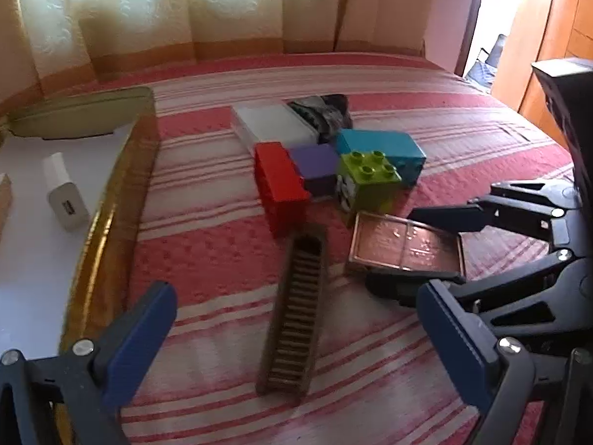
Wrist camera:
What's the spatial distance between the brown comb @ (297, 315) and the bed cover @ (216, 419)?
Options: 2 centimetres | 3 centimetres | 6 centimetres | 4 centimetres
6 centimetres
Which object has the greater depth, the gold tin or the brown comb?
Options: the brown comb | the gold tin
the gold tin
